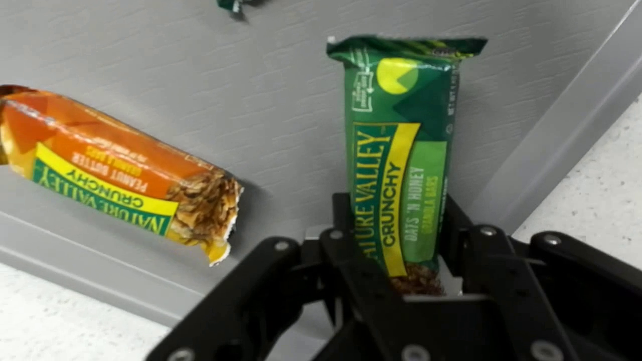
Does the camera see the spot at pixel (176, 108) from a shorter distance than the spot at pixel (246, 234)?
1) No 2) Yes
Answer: 2)
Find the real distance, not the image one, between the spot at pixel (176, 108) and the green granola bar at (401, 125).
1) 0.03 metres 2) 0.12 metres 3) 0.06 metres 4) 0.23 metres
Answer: 2)
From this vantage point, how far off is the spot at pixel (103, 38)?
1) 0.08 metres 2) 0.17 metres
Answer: 2)
